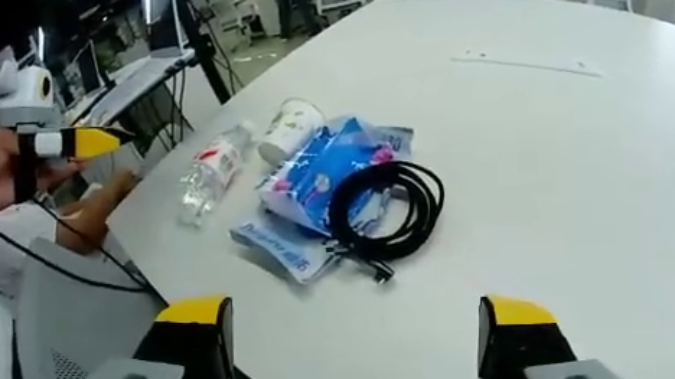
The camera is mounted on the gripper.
Query: I need the 3D location of the bottle in the camera's coordinate frame (x right, y down, z forward). What is it in millimeters?
Result: -176, 7, 373
Query: I need the 3D location of the paper cup in the camera's coordinate frame (x right, y down, z forward). What is it in millimeters?
Result: -61, -58, 383
